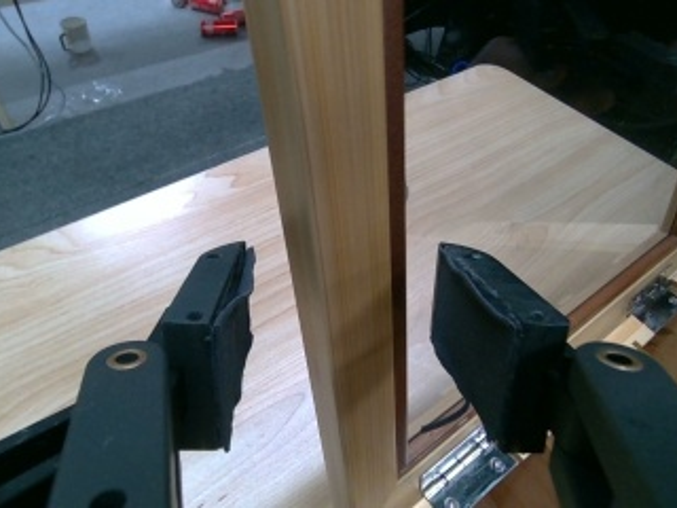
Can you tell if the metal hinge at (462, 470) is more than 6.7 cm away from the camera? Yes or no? Yes.
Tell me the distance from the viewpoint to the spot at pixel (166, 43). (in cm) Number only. 169.0
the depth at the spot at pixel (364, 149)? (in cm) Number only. 8.2
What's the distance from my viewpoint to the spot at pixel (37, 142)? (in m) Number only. 1.253
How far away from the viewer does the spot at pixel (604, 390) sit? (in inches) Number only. 2.5
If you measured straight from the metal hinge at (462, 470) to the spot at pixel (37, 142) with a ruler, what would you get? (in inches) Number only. 58.1
